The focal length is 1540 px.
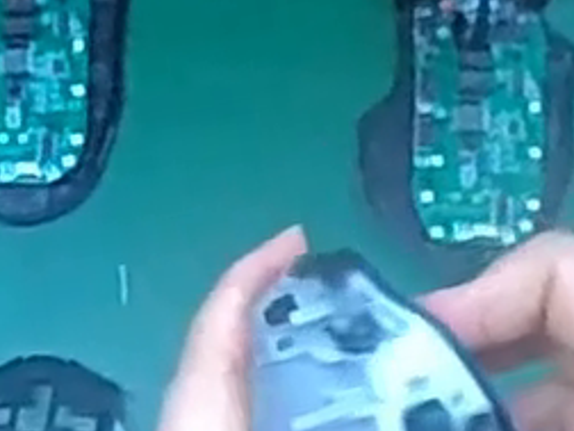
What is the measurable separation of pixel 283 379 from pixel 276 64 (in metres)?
0.24

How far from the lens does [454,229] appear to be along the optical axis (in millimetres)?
544

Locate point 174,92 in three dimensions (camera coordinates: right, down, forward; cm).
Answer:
(-4.2, -4.5, 56.5)

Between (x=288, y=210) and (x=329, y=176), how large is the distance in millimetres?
19

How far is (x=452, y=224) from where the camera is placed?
544mm

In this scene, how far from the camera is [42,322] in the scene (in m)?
0.53

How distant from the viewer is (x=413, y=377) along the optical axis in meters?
0.30

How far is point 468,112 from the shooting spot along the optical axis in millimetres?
556

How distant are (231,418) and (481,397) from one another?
0.05 meters

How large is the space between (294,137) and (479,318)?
0.797 ft

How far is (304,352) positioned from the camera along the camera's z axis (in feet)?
1.12

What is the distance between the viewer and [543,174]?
0.55 metres

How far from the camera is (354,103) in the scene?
561 mm

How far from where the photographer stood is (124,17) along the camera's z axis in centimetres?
57.0

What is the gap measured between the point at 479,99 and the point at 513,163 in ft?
0.09

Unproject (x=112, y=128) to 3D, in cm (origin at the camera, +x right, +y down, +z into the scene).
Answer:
(-6.4, -3.2, 55.7)

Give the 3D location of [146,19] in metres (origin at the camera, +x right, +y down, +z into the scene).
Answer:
(-0.052, -0.073, 0.571)
